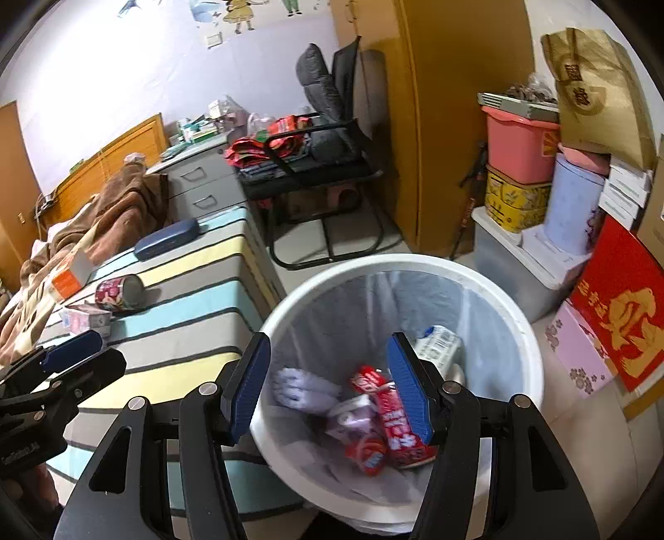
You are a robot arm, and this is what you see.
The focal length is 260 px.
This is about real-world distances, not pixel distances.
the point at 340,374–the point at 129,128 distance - 172 centimeters
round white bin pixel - 415,264
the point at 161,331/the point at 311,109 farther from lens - the point at 311,109
